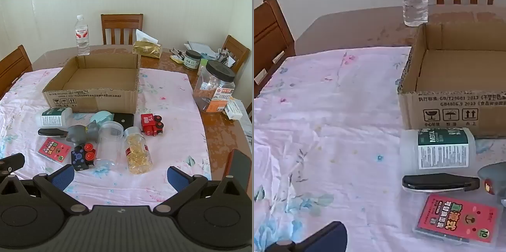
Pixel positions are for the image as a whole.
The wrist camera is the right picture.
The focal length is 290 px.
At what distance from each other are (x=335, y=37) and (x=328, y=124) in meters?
0.352

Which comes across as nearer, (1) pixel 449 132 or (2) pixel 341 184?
(1) pixel 449 132

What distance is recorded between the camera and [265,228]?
1.059 feet

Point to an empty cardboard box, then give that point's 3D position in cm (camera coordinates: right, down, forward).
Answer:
[495,113], at (14.0, -1.7, 33.5)

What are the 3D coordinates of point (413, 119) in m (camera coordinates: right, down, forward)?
(0.042, -0.008, 0.366)

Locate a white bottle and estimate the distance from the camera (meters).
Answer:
(437, 150), 0.301 meters

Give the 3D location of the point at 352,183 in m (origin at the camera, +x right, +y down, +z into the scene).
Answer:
(-0.035, 0.070, 0.353)

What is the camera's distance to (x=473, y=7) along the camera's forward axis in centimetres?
75.3

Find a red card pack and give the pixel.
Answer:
[458, 218]

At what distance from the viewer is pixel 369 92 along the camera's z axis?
490 millimetres

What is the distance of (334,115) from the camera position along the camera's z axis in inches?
17.88

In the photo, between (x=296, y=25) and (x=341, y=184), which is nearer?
(x=341, y=184)

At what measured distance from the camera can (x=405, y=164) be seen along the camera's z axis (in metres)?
0.311

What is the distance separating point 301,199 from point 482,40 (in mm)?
422

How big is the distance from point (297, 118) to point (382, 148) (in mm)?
169

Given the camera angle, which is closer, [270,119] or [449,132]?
[449,132]

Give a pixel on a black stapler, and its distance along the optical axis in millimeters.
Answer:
[439, 183], 304 millimeters

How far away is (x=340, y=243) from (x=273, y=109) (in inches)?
16.77

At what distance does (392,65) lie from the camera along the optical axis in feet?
1.799

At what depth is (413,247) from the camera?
0.903 feet

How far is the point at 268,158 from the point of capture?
411 mm
